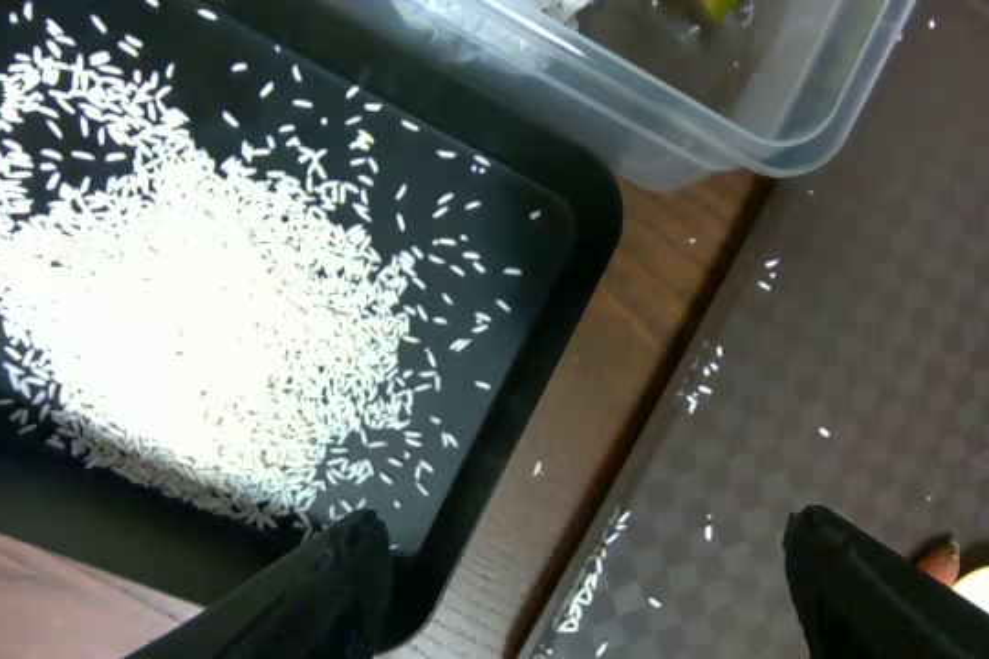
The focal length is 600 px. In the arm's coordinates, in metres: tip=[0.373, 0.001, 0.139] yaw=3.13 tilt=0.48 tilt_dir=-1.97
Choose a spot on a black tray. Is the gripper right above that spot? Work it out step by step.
Black tray: pixel (68, 506)
Where the gripper would land: (515, 423)
Gap right in the picture ≈ -0.148 m
Gap up in the picture ≈ -0.028 m
Picture right, in the arm's axes = (cos(yaw), sin(yaw)) = (cos(3.13), sin(3.13)) = (-1.000, 0.012)
Picture up, in the arm's axes = (-sin(yaw), cos(yaw)) = (-0.012, -1.000)
Move = gap right × picture right + gap up × picture up = -0.148 × (-1.000, 0.012) + (-0.028) × (-0.012, -1.000) = (0.148, 0.026) m
New position = tip + move = (0.373, 0.001) + (0.148, 0.026) = (0.521, 0.027) m
Length of the move = √(0.148² + 0.026²) = 0.150 m
Lined up (within 0.02 m)? 0.150 ≥ 0.02, so no
